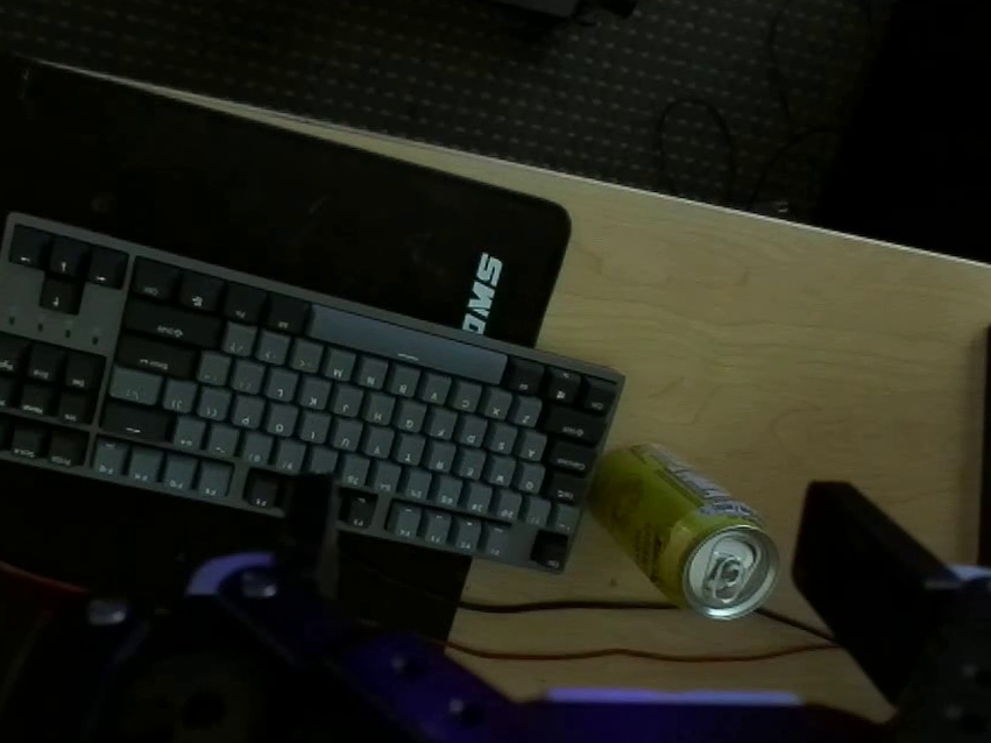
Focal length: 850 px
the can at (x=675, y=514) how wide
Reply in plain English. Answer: I'd estimate 0.064 meters.
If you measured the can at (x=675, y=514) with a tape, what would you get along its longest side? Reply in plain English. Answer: 0.126 meters.
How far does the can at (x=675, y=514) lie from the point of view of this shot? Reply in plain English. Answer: Around 0.464 meters.
